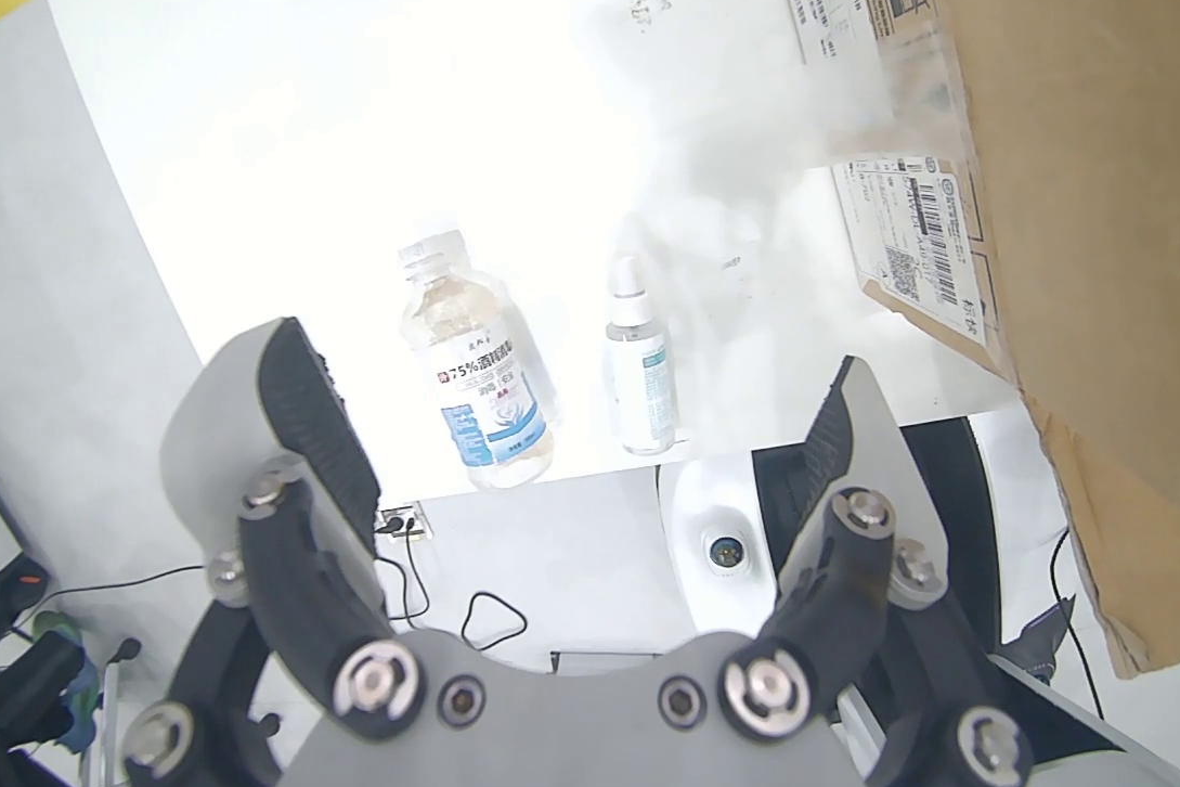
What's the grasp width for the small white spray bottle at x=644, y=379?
3.9 centimeters, roughly.
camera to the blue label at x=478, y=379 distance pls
33.6 centimeters, roughly.
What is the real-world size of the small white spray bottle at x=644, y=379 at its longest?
Maybe 13.8 centimeters.
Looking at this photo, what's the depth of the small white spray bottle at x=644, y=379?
Looks like 34.8 centimeters.
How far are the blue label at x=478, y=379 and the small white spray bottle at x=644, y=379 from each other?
It comes to 11.0 centimeters.
